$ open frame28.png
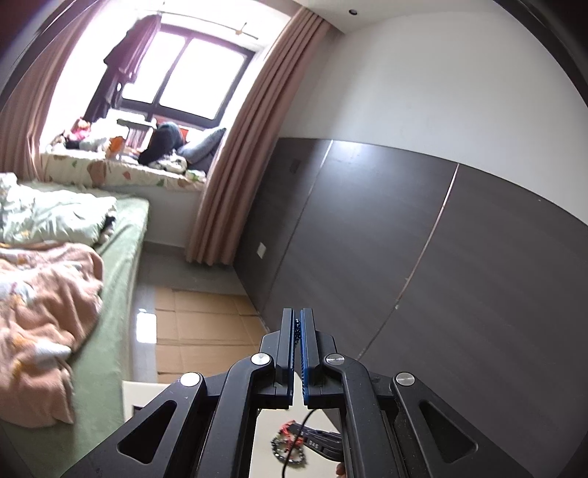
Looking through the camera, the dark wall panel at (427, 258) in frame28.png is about 64.8 centimeters away.
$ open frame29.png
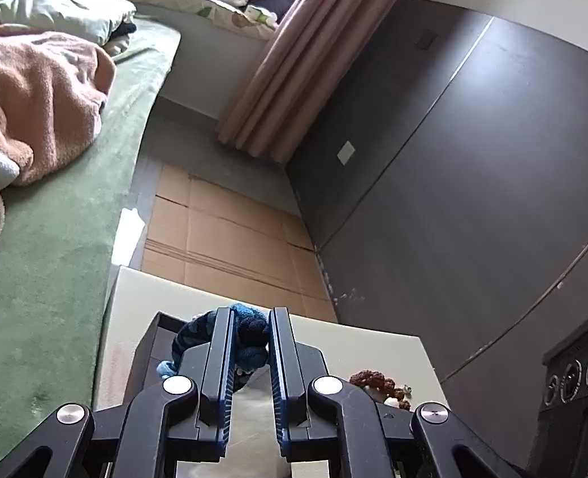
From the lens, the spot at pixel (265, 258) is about 121.4 centimeters away.
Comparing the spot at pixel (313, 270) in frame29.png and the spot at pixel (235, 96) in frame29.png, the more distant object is the spot at pixel (235, 96) in frame29.png.
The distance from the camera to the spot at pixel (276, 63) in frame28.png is 120.7 centimeters.
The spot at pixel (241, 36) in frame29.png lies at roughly 141.6 centimeters from the camera.
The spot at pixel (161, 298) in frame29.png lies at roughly 29.6 centimeters from the camera.
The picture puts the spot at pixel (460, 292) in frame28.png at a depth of 53.7 centimeters.
